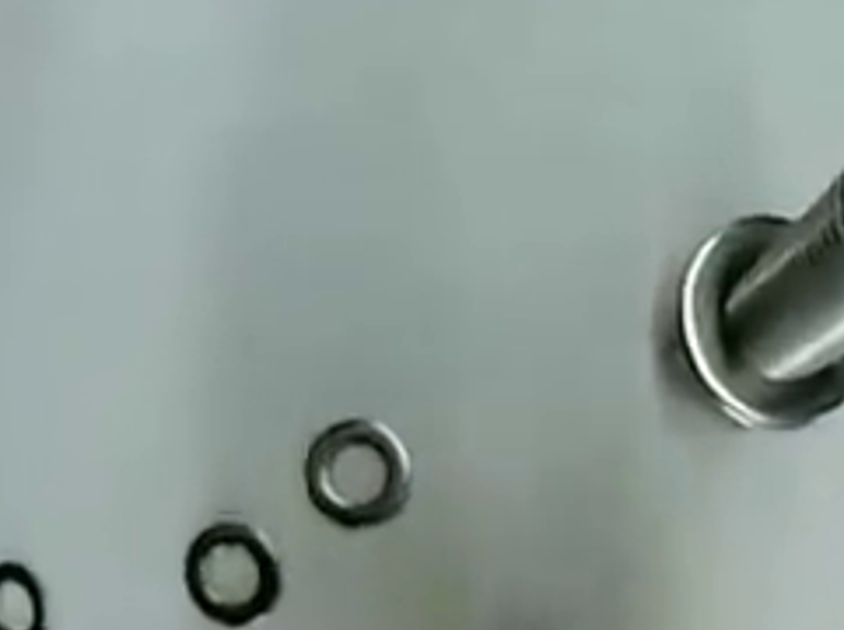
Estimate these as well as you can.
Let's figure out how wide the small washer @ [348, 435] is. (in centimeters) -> Edge to edge, the small washer @ [348, 435] spans 1.8cm.
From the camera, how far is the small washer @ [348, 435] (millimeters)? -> In camera coordinates, the small washer @ [348, 435] has a depth of 129mm.
